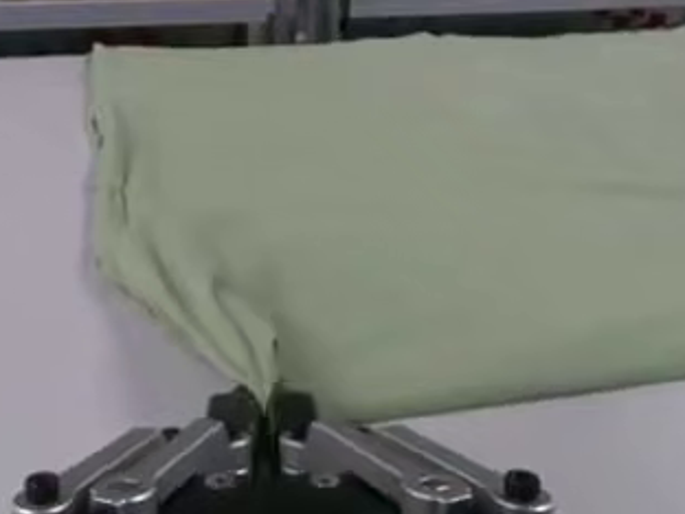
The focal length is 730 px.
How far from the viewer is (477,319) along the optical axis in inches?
11.75

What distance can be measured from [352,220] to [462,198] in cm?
6.4

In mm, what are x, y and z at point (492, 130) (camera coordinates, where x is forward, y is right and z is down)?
(460, 88, -77)

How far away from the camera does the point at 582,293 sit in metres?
0.322

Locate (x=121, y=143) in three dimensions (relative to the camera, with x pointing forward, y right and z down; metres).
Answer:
(0.390, -0.123, -0.063)

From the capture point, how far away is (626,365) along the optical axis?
0.287m

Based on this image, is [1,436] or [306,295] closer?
[1,436]

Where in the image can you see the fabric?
(499, 194)

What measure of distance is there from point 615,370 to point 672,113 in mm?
280

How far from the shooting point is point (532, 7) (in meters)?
1.191

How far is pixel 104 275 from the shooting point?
299 millimetres

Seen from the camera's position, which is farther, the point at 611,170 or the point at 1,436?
the point at 611,170

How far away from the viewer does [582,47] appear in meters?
0.600

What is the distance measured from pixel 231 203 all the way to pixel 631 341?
0.594ft

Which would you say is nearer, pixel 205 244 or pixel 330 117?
pixel 205 244

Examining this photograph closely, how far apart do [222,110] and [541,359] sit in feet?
0.847

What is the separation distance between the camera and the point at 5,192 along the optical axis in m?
0.350

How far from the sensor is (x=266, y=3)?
3.452ft
